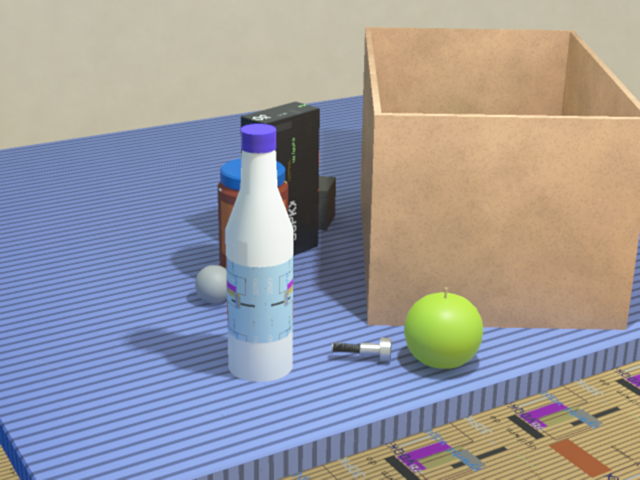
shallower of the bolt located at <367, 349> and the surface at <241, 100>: The bolt located at <367, 349>.
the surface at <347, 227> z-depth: 53.1 inches.
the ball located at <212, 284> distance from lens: 44.5 inches.
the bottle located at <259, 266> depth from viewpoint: 37.9 inches.
